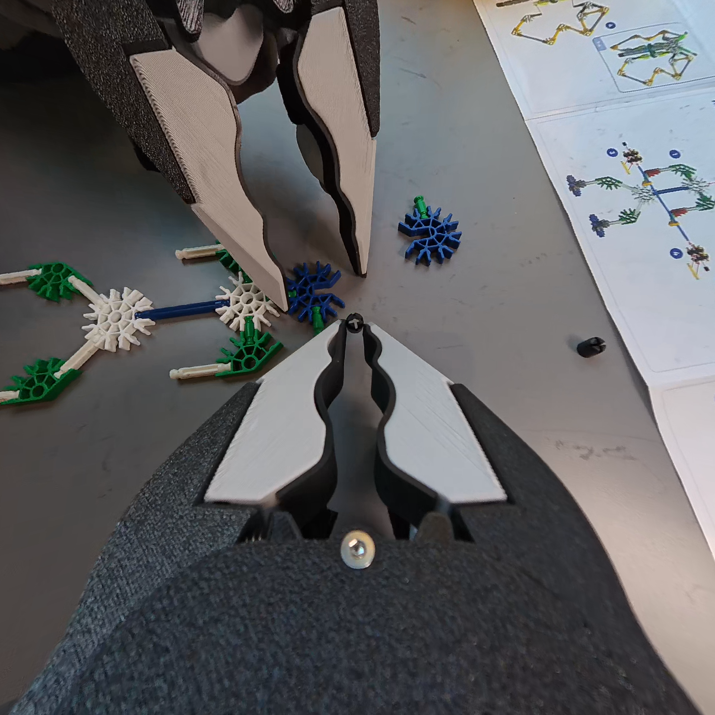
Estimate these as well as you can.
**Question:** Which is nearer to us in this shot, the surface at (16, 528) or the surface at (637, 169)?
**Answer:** The surface at (16, 528).

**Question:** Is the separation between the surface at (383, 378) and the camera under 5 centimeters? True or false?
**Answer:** False.

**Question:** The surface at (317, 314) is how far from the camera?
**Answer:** 16.8 centimeters.

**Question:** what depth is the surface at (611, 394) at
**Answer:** 15.5 centimeters.

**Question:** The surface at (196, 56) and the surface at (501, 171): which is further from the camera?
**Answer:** The surface at (501, 171).

